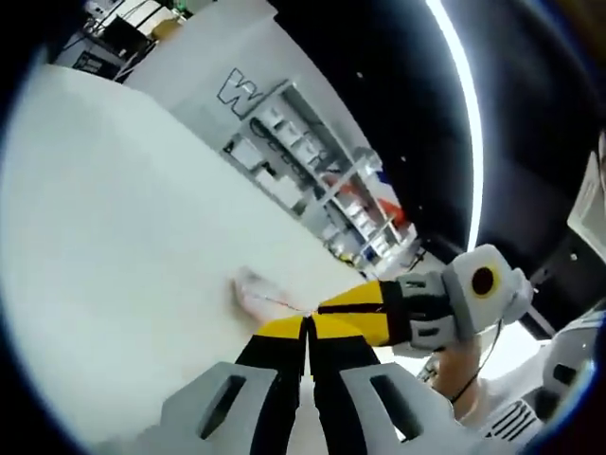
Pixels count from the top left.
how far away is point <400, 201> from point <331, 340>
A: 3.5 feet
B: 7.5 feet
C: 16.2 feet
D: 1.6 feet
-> C
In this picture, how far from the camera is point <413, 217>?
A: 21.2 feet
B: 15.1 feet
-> B
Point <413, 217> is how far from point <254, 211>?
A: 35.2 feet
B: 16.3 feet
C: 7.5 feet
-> B
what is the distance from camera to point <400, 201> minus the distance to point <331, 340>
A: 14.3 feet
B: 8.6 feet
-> A
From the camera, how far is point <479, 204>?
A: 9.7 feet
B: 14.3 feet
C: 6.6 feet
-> C
